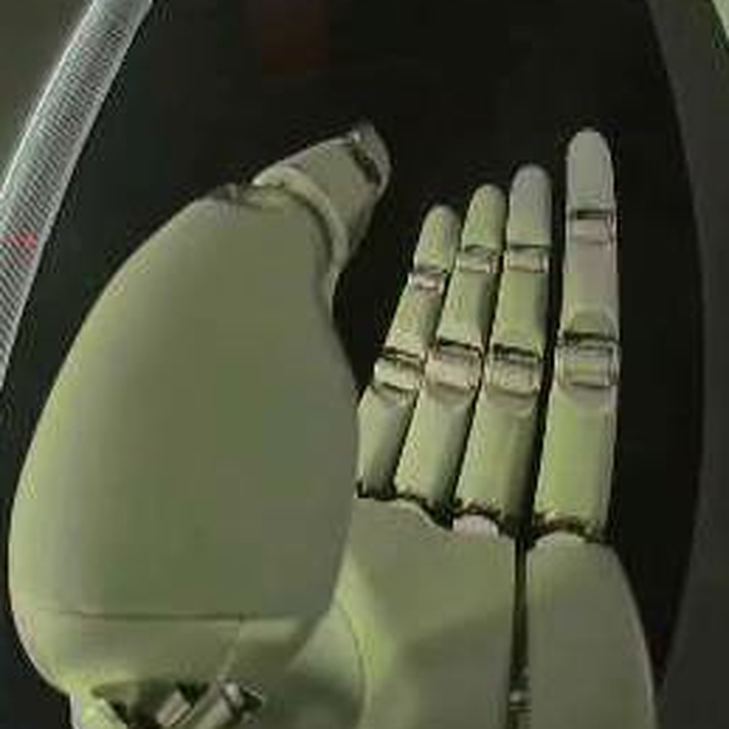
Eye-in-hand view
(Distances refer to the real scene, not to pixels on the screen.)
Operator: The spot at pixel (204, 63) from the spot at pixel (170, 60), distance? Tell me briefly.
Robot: ~18.5 cm
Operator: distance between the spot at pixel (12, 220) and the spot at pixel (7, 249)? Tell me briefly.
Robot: 8.0 cm or so.
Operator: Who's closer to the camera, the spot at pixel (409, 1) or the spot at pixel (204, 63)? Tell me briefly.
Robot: The spot at pixel (409, 1).
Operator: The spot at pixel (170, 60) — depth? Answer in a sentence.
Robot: It's roughly 98.0 cm from the lens.
